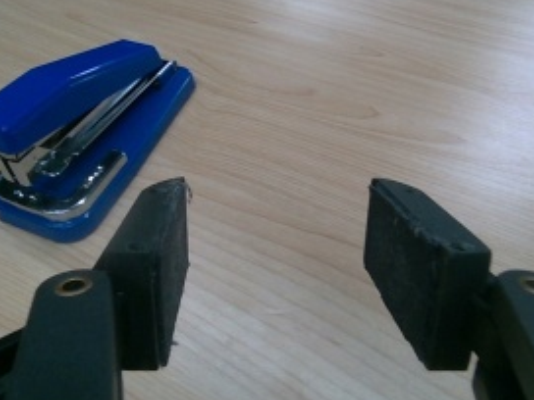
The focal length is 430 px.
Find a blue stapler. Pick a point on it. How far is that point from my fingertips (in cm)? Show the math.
Where the fingertips would meet: at (278, 214), depth ≈ 11.2 cm
Blue stapler: at (69, 126), depth ≈ 20.2 cm
Ahead = object depth - fingertip depth = 20.2 - 11.2 = 9.0 cm
Right of the fingertips ≈ -9.2 cm
Down from the fingertips ≈ -3.7 cm
Straight-line distance = √(ahead² + right² + down²) = √(9.0² + (-9.2)² + (-3.7)²) = 13.4 cm
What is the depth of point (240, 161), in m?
0.232
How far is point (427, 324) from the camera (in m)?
0.076
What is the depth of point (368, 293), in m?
0.180
